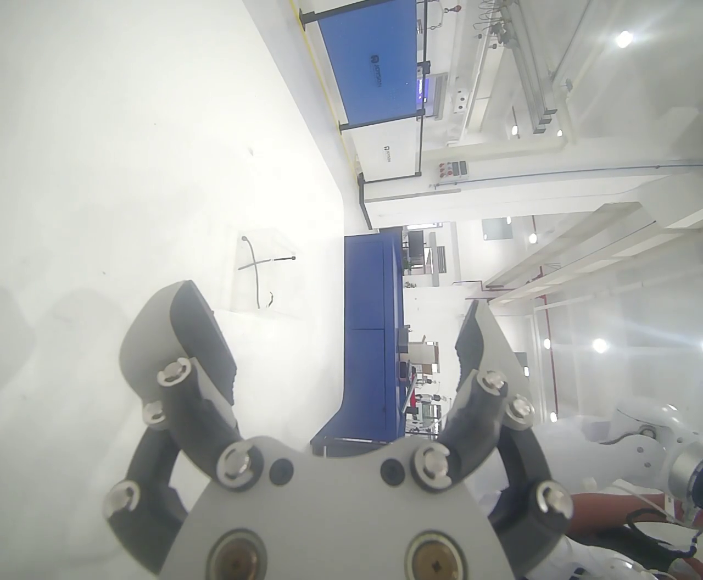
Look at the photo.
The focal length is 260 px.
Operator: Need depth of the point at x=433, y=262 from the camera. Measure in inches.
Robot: The camera sees the point at x=433, y=262 at a depth of 281 inches.
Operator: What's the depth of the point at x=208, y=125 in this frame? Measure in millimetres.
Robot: The range from the camera to the point at x=208, y=125 is 252 millimetres.
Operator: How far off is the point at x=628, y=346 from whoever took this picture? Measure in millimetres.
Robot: The camera sees the point at x=628, y=346 at a depth of 3967 millimetres.
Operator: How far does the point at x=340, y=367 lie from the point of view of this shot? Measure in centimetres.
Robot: From the lens, the point at x=340, y=367 is about 70 centimetres away.
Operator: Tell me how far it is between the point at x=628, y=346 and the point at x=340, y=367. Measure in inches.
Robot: The segment joining the point at x=628, y=346 and the point at x=340, y=367 has a length of 228 inches.
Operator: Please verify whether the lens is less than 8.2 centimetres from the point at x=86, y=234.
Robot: no
